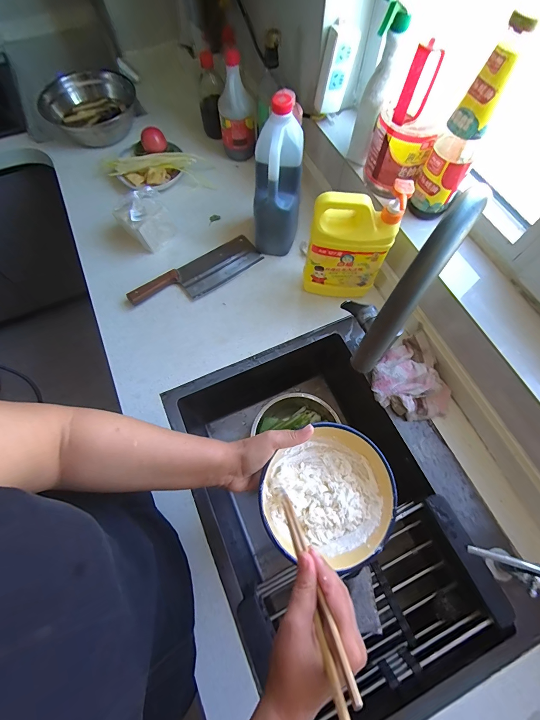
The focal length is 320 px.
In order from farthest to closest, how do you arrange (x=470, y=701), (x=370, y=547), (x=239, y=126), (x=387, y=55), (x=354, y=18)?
(x=239, y=126), (x=354, y=18), (x=387, y=55), (x=470, y=701), (x=370, y=547)

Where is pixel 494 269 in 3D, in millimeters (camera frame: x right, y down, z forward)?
(392, -157, 550)

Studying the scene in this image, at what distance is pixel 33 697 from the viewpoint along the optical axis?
0.170 metres

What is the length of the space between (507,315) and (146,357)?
2.138 ft

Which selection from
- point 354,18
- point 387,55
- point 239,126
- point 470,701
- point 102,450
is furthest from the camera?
point 239,126

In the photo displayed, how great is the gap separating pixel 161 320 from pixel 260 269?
0.249 m

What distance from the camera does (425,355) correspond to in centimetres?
60.9

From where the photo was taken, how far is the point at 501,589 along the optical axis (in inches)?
19.57

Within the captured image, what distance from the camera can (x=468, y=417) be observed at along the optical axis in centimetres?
58.8

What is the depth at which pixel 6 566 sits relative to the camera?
0.615ft

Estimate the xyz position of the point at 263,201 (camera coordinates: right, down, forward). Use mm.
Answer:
(-13, -319, 635)

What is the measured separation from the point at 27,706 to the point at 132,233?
75.3 cm

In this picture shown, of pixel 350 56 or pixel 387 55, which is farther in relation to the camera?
pixel 350 56

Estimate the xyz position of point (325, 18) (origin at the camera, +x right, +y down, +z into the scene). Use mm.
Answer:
(99, -613, 567)

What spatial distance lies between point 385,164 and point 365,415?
0.582 m

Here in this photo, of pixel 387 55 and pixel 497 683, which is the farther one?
pixel 387 55

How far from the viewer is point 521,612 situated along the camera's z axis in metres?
0.489

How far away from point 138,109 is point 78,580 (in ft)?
4.380

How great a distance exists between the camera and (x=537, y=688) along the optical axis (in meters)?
0.453

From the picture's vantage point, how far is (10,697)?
164 millimetres

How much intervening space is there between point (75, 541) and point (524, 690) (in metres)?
0.651

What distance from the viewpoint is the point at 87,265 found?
76.0 cm

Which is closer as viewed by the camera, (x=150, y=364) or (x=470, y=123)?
(x=470, y=123)
